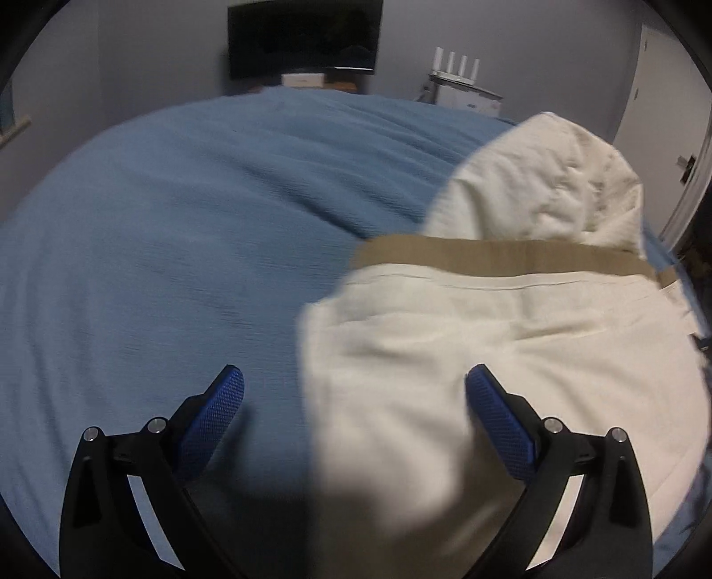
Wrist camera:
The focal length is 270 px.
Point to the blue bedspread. column 169, row 249
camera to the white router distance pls roughly 93.0 centimeters
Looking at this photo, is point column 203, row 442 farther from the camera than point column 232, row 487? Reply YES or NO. NO
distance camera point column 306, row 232 roughly 18.1 centimeters
